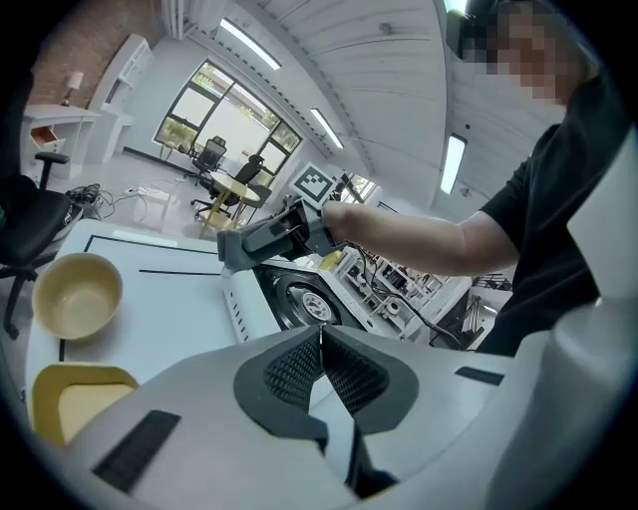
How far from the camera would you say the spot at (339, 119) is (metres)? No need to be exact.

roughly 2.5 m

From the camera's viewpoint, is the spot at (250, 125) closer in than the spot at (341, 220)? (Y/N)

N

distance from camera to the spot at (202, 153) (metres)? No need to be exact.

roughly 2.6 m

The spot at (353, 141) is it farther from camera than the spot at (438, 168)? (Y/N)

Y

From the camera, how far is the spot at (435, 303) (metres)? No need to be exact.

roughly 2.9 m

